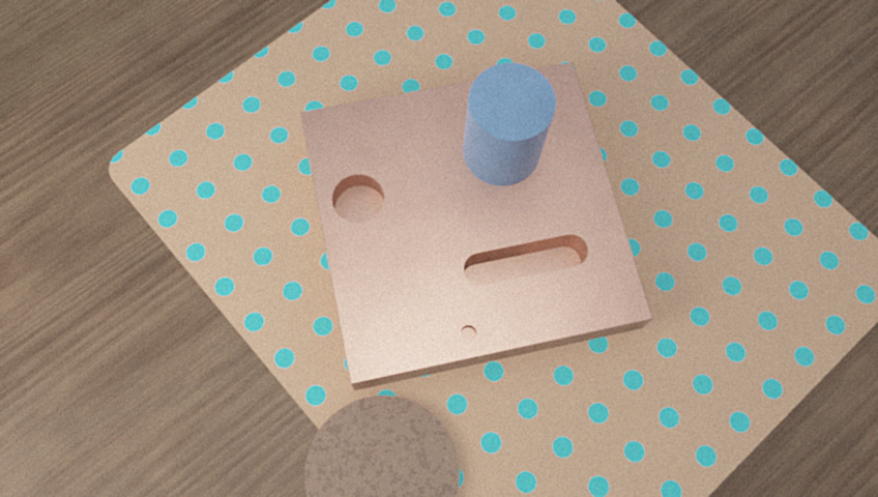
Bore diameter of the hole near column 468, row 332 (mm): 10 millimeters
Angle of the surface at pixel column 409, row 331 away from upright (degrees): 90 degrees
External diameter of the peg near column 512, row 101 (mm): 52 millimeters
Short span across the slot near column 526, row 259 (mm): 22 millimeters
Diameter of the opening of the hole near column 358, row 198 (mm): 34 millimeters
